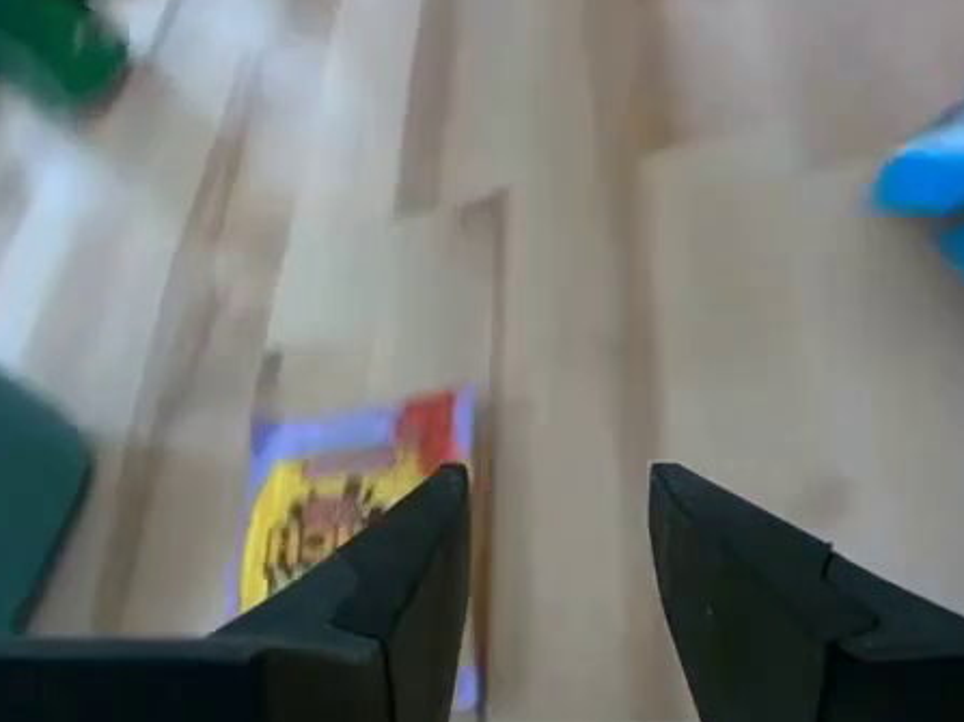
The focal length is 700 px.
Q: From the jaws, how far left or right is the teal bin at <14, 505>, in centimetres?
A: left 15.8 cm
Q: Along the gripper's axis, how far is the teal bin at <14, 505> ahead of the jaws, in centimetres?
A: 8.7 cm
